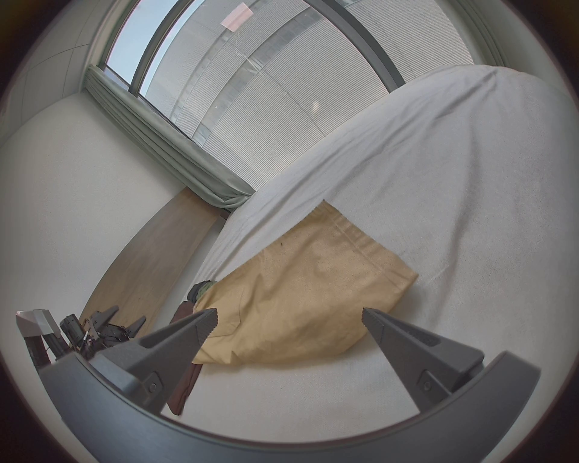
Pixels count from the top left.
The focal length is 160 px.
Prompt: Looking at this photo, is the spot at pixel (156, 178) farther from the camera than the spot at pixel (347, 152)? (Y/N)
Response: Y

Prompt: Is the camera closer to the spot at pixel (169, 310) than to the spot at pixel (328, 344)? (Y/N)
Response: N

Prompt: which is nearer, the spot at pixel (188, 132) or the spot at pixel (317, 228)
Response: The spot at pixel (317, 228)

